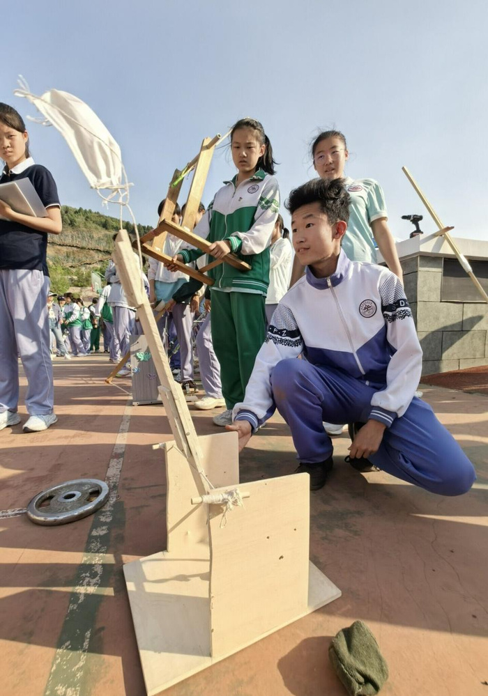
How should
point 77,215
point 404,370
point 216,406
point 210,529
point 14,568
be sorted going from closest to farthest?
1. point 210,529
2. point 14,568
3. point 404,370
4. point 216,406
5. point 77,215

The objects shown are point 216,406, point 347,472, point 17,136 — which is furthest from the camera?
point 216,406

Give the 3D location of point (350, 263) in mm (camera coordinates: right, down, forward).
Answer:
(458, -367, 1544)

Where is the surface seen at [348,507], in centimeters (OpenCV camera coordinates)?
(38, 58, 130)

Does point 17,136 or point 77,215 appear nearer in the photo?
point 17,136

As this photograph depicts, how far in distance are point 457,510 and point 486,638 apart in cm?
57

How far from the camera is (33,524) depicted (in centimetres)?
123

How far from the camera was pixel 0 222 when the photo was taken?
217 centimetres

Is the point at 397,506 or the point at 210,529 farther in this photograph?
the point at 397,506

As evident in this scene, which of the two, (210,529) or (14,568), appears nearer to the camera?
(210,529)

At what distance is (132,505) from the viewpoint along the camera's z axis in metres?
1.32

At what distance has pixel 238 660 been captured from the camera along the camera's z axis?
733mm

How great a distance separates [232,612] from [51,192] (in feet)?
7.88

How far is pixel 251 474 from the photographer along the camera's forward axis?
160 centimetres

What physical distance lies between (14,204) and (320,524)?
2311mm

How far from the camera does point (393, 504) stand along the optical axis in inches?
52.2

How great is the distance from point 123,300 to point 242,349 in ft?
11.4

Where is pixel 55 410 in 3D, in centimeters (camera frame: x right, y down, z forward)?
(-148, 49, 281)

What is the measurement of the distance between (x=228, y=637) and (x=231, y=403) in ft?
5.42

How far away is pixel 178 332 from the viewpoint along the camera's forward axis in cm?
357

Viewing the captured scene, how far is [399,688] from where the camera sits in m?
0.67

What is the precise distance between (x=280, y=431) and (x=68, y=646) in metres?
1.59

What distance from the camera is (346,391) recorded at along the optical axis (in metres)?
1.47
